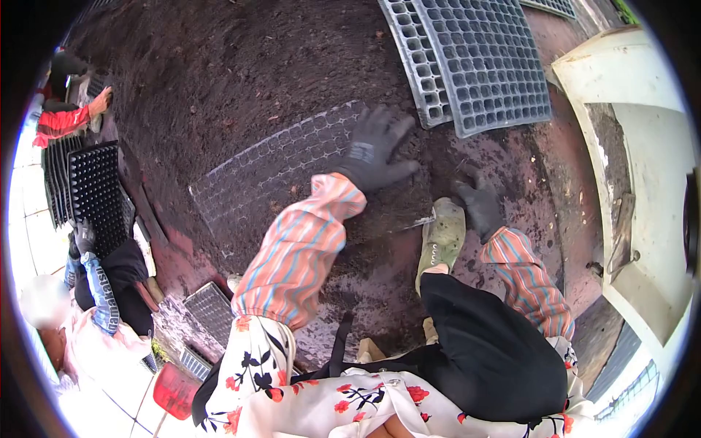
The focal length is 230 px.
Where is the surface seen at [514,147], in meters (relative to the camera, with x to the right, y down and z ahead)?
(0.350, -0.169, 0.394)

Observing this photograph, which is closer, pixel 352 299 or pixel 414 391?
pixel 414 391

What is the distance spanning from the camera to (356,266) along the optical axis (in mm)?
525

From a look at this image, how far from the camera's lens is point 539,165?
1.279ft

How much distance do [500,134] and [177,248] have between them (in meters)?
0.983

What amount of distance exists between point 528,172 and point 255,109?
1.992 ft

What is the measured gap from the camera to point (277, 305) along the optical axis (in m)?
0.240

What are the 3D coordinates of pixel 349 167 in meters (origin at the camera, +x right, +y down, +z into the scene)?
(-0.012, -0.089, 0.351)

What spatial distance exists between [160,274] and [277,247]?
0.819 m

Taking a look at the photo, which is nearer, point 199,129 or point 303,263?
point 303,263

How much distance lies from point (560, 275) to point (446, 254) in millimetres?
471

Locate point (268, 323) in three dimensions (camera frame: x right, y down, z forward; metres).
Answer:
(-0.100, 0.113, 0.222)

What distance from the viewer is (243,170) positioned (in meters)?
0.420

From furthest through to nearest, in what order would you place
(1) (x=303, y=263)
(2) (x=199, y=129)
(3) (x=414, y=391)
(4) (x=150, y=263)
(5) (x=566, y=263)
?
(4) (x=150, y=263)
(5) (x=566, y=263)
(2) (x=199, y=129)
(1) (x=303, y=263)
(3) (x=414, y=391)

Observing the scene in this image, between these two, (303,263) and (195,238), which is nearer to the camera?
(303,263)

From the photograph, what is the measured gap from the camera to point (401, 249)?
50.6cm

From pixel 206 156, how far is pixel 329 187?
1.186 feet

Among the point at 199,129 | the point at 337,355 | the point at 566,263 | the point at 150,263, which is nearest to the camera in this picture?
the point at 337,355

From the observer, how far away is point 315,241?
1.009 feet

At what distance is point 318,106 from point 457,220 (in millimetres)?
348

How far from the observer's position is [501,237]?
29.6 cm

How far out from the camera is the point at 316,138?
1.292 feet

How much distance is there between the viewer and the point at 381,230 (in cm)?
44.4
